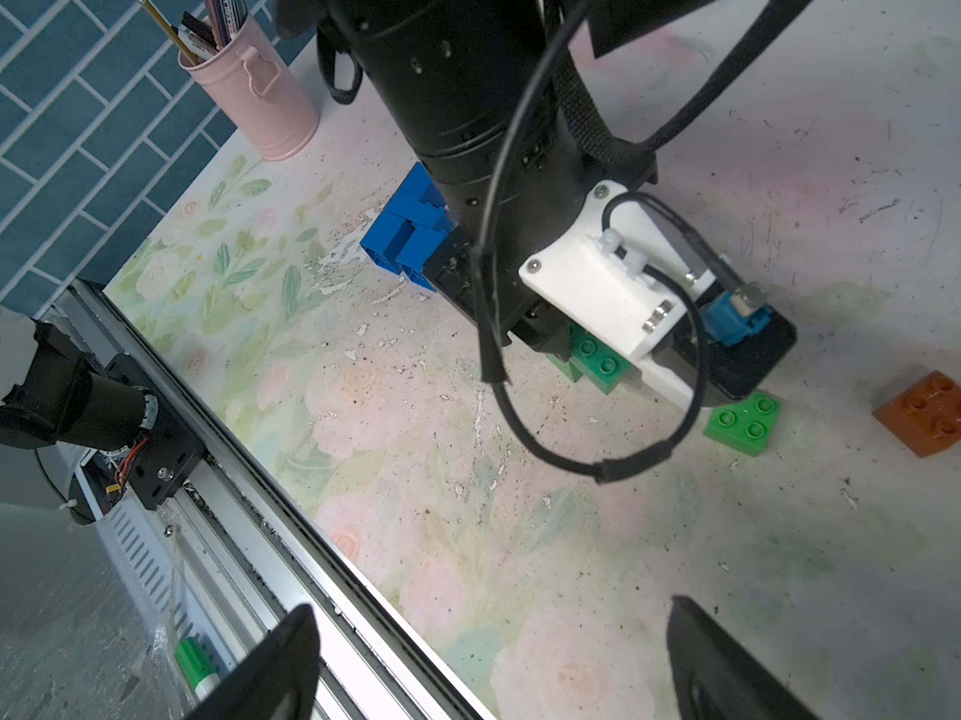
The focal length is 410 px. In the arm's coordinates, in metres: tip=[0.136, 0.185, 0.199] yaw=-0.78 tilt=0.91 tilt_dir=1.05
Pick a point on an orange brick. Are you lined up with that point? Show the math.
Orange brick: at (936, 412)
Where the gripper would land if it went straight down: (578, 588)
Offset right in the picture ~ 0.198 m
Offset up in the picture ~ 0.084 m
Picture right, in the arm's axes = (cos(yaw), sin(yaw)) = (cos(-0.78), sin(-0.78)) = (0.711, -0.703)
Picture up, in the arm's axes = (-sin(yaw), cos(yaw)) = (0.703, 0.711)
Move = offset right * picture right + offset up * picture up = 0.198 * (0.711, -0.703) + 0.084 * (0.703, 0.711) = (0.200, -0.079) m
Goal = tip + move = (0.136, 0.185) + (0.200, -0.079) = (0.336, 0.106) m
Length of the move = sqrt(0.200**2 + (-0.079)**2) = 0.215 m
Lined up (within 0.02 m)? 0.215 >= 0.02, so no
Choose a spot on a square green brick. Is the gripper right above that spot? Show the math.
Square green brick: at (740, 425)
Where the gripper would land if it went straight down: (578, 588)
Offset right in the picture ~ 0.105 m
Offset up in the picture ~ 0.086 m
Picture right, in the arm's axes = (cos(yaw), sin(yaw)) = (cos(-0.78), sin(-0.78)) = (0.711, -0.703)
Picture up, in the arm's axes = (-sin(yaw), cos(yaw)) = (0.703, 0.711)
Move = offset right * picture right + offset up * picture up = 0.105 * (0.711, -0.703) + 0.086 * (0.703, 0.711) = (0.135, -0.013) m
Goal = tip + move = (0.136, 0.185) + (0.135, -0.013) = (0.271, 0.172) m
Length of the move = sqrt(0.135**2 + (-0.013)**2) = 0.136 m
Lined up (within 0.02 m)? 0.136 >= 0.02, so no
